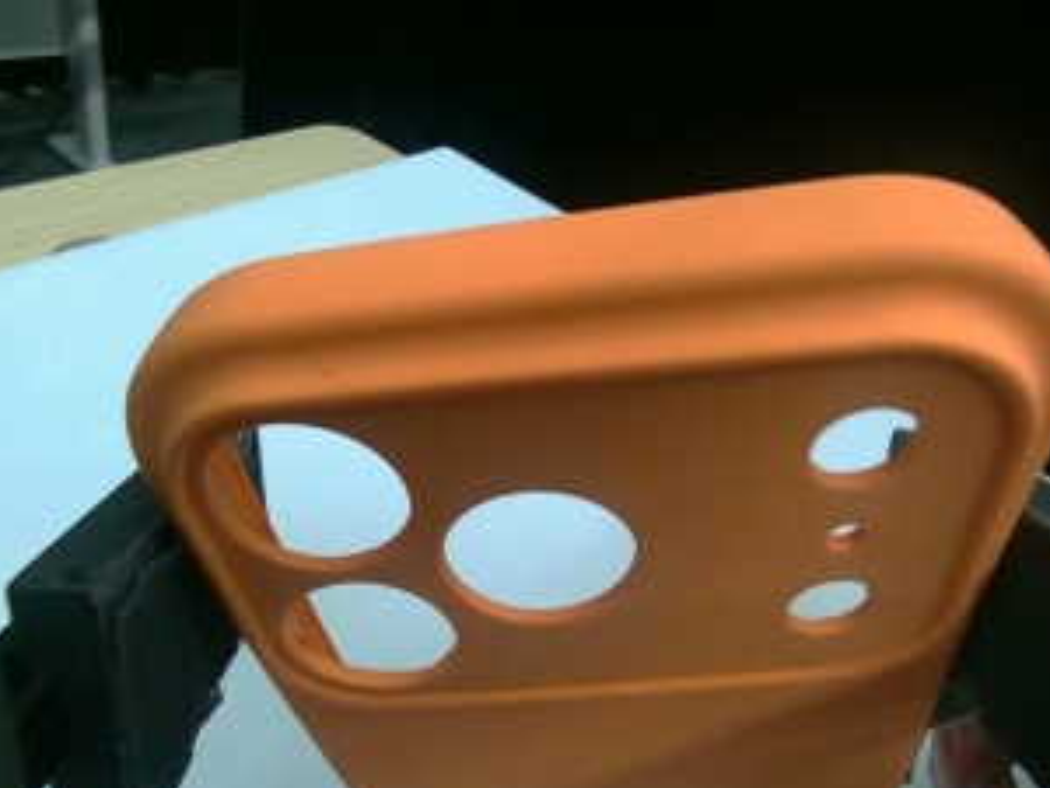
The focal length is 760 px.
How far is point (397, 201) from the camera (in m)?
0.44
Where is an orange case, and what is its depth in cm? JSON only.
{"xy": [621, 355], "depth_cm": 5.4}
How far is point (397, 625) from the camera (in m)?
0.24
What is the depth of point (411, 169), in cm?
47.3
